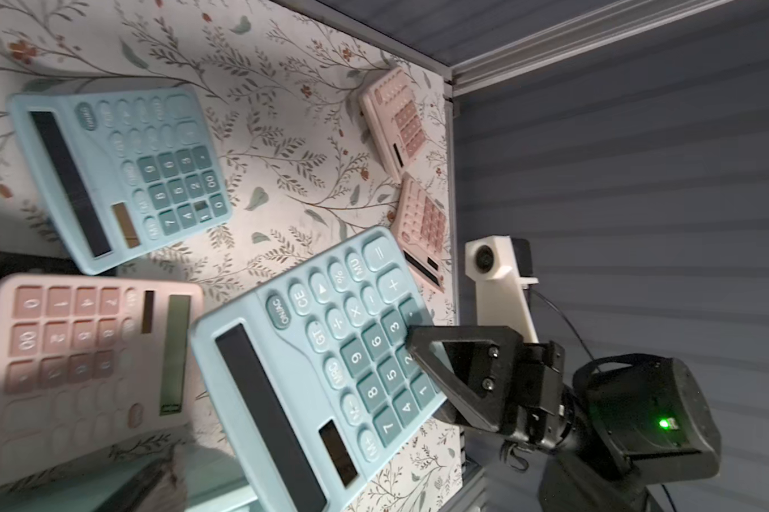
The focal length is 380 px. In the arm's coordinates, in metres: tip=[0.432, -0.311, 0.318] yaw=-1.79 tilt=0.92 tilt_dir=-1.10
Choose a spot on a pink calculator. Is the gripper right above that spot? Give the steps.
Pink calculator: at (91, 372)
Going straight down, the gripper lands at: (211, 405)
Error right in the image ≈ -0.005 m
Error up in the image ≈ -0.013 m (as if seen from straight overhead; perspective puts the point's pixel above the landing spot)
Image right, in the arm's axes = (cos(yaw), sin(yaw)) = (cos(-1.79), sin(-1.79)) = (-0.217, -0.976)
Image up, in the arm's axes = (-sin(yaw), cos(yaw)) = (0.976, -0.217)
Move = error right * image right + error up * image up = -0.005 * (-0.217, -0.976) + (-0.013) * (0.976, -0.217) = (-0.012, 0.008) m
Goal = tip + move = (0.432, -0.311) + (-0.012, 0.008) = (0.420, -0.303) m
Length of the move = sqrt((-0.012)^2 + 0.008^2) = 0.014 m
Lined up (within 0.02 m)? 0.014 < 0.02, so yes
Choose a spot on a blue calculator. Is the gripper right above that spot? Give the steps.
Blue calculator: at (122, 160)
Going straight down, the gripper lands at: (211, 405)
Error right in the image ≈ 0.011 m (as if seen from straight overhead; perspective puts the point's pixel left of the landing spot)
Error up in the image ≈ 0.138 m
Image right, in the arm's axes = (cos(yaw), sin(yaw)) = (cos(-1.79), sin(-1.79)) = (-0.217, -0.976)
Image up, in the arm's axes = (-sin(yaw), cos(yaw)) = (0.976, -0.217)
Move = error right * image right + error up * image up = 0.011 * (-0.217, -0.976) + 0.138 * (0.976, -0.217) = (0.132, -0.041) m
Goal = tip + move = (0.432, -0.311) + (0.132, -0.041) = (0.564, -0.352) m
Length of the move = sqrt(0.132^2 + (-0.041)^2) = 0.138 m
Lined up (within 0.02 m)? 0.138 >= 0.02, so no
